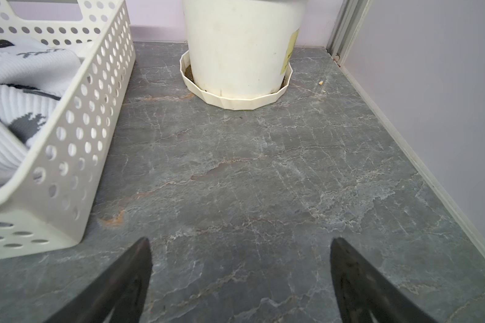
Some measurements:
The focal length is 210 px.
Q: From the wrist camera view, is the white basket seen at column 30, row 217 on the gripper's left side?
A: yes
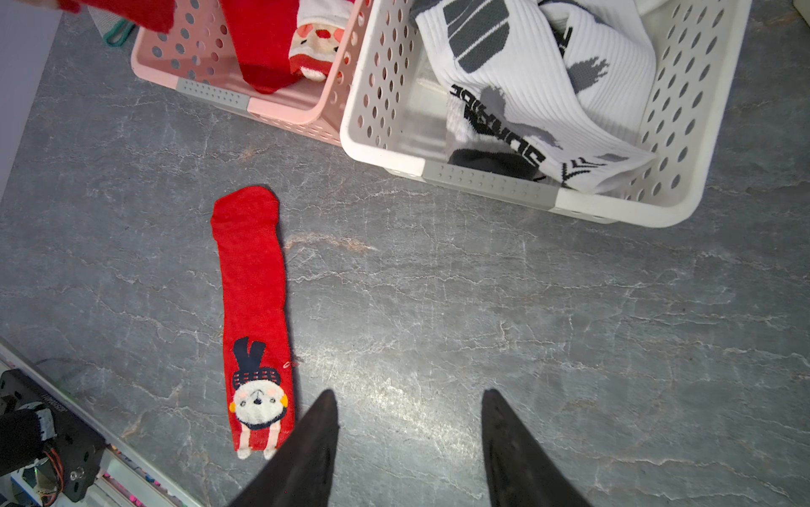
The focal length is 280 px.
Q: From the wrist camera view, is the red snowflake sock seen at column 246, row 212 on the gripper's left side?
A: yes
